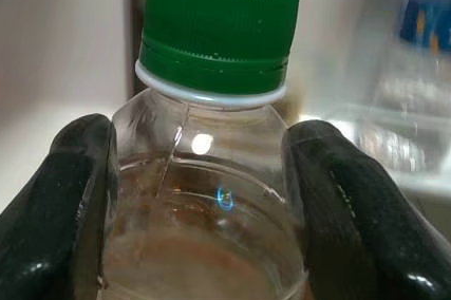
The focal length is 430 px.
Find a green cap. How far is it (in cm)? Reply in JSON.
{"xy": [219, 29], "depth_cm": 7.3}
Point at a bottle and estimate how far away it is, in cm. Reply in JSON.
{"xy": [190, 295], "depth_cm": 10.1}
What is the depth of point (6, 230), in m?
0.06
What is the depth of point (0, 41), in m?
0.43
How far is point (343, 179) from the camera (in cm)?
7.0
